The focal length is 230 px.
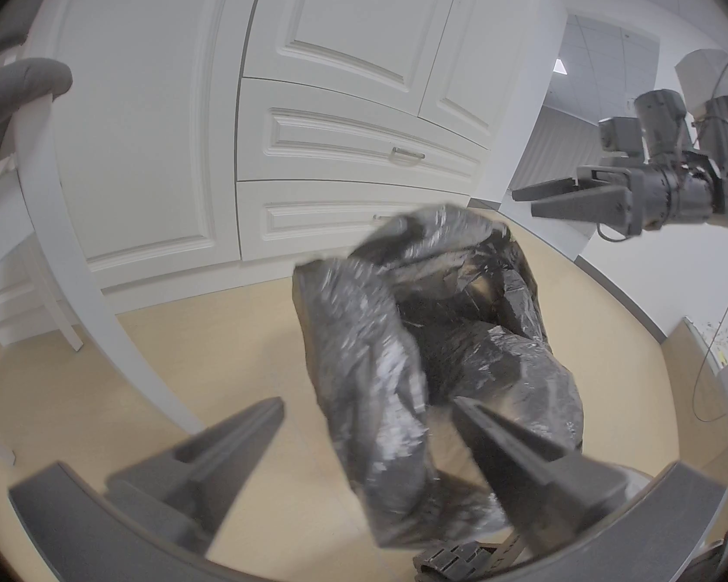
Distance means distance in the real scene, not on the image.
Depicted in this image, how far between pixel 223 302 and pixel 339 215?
349 millimetres

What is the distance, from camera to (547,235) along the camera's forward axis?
178.9cm

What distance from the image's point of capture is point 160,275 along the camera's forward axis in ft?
1.233

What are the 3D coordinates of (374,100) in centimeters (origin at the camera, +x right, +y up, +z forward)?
(2.1, 39.5, 38.0)

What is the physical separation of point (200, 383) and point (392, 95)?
68.3cm

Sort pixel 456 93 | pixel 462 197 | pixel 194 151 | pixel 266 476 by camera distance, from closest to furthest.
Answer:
pixel 266 476 < pixel 194 151 < pixel 456 93 < pixel 462 197

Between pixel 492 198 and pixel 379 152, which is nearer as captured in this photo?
pixel 379 152

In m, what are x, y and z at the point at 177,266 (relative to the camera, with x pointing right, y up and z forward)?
(-0.387, 0.050, 0.384)

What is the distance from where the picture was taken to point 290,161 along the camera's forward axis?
386 mm

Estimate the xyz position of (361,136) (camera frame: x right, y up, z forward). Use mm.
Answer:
(-7, 330, 423)

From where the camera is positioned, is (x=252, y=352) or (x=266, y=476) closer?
(x=266, y=476)

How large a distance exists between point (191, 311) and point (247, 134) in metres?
0.383

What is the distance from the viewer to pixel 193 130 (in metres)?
0.258

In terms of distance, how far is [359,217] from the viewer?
0.574 m

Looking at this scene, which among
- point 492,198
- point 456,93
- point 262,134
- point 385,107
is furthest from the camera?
point 492,198

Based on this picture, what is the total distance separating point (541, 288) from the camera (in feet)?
3.120

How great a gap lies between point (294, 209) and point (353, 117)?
0.230 meters

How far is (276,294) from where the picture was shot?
53.5 centimetres

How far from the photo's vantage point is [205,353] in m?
0.372

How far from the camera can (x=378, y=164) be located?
49.3 centimetres

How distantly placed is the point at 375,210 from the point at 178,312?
54.7 cm

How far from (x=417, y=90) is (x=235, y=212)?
485mm
